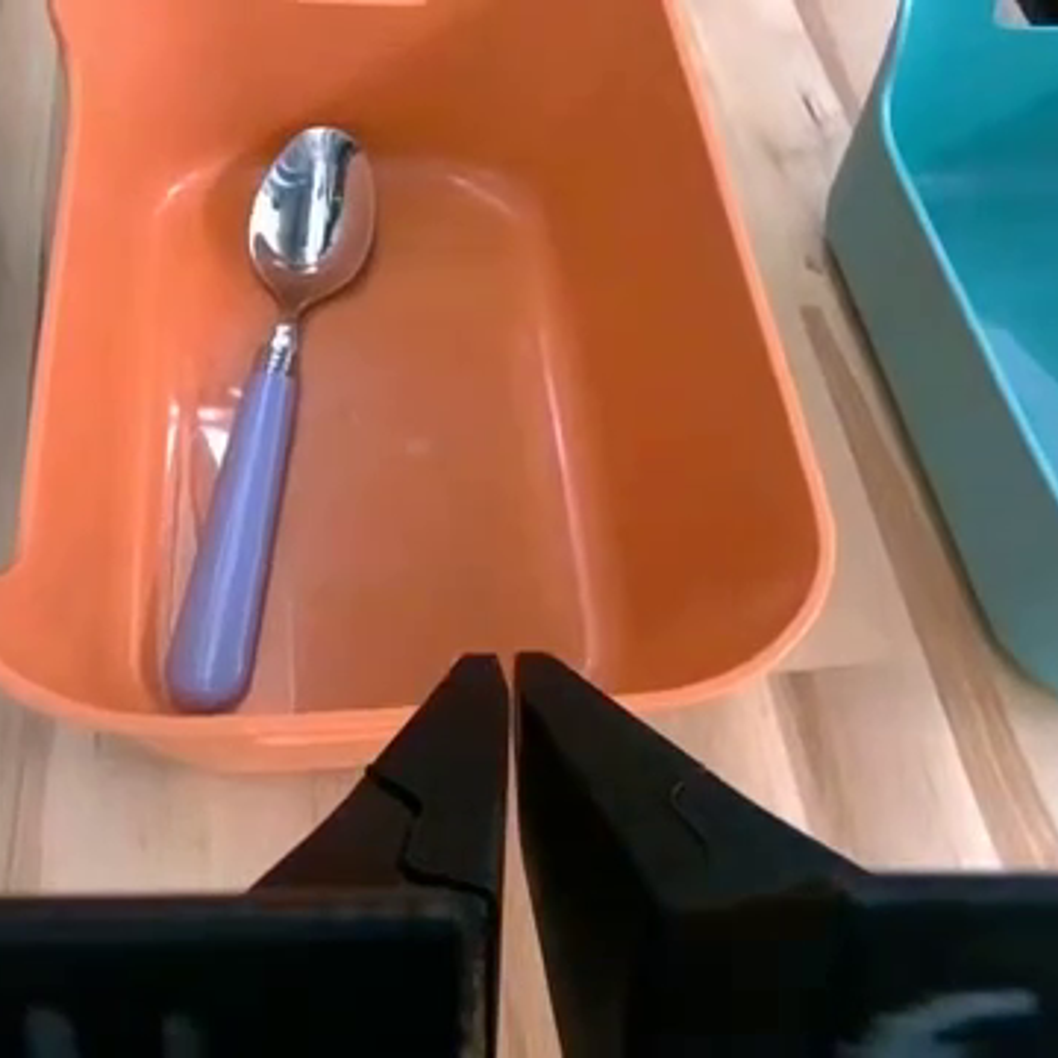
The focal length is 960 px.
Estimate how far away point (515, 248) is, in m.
0.28
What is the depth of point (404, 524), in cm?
23.9
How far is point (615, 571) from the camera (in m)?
0.23
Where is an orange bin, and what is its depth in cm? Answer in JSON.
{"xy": [756, 442], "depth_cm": 17.9}
